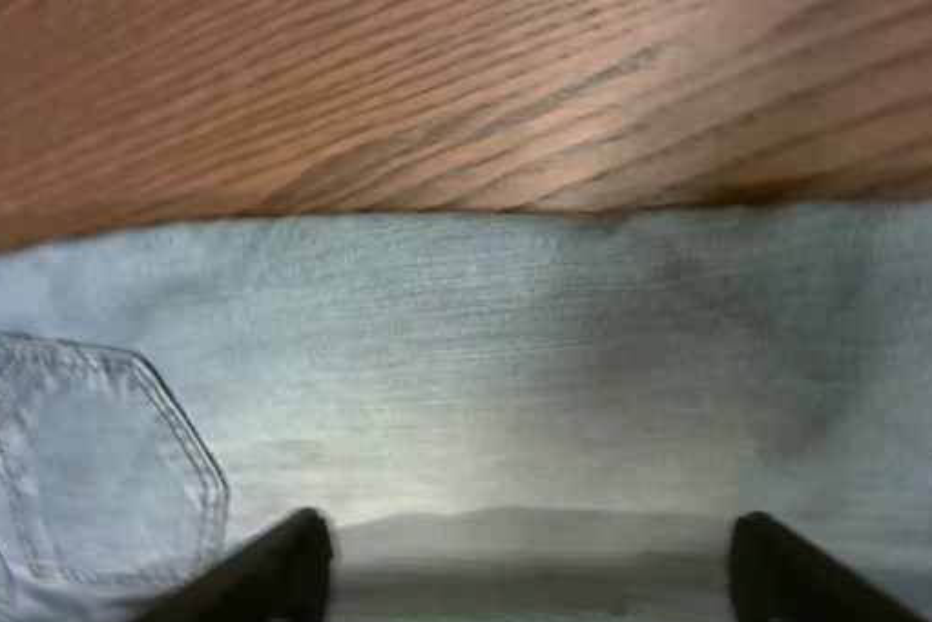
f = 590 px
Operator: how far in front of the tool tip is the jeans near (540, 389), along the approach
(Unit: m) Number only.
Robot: 0.108
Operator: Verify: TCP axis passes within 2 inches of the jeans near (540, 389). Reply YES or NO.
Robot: YES.
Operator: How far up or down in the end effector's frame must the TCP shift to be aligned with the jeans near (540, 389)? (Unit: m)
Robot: 0.036 down
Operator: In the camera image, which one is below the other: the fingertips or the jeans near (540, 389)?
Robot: The fingertips.
